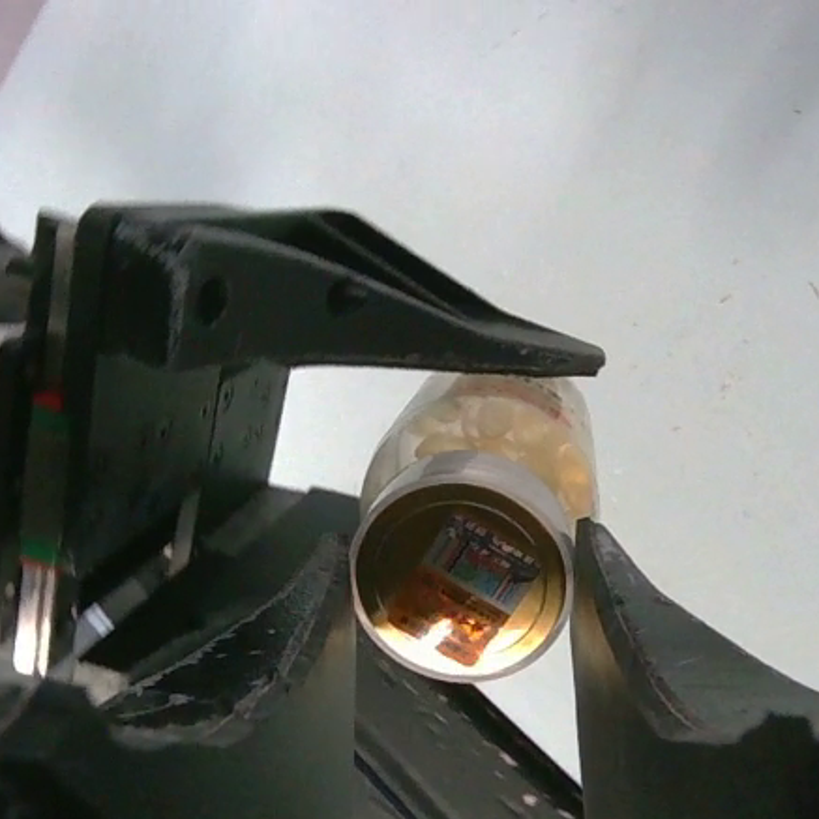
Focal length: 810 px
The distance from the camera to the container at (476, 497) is 0.139 m.
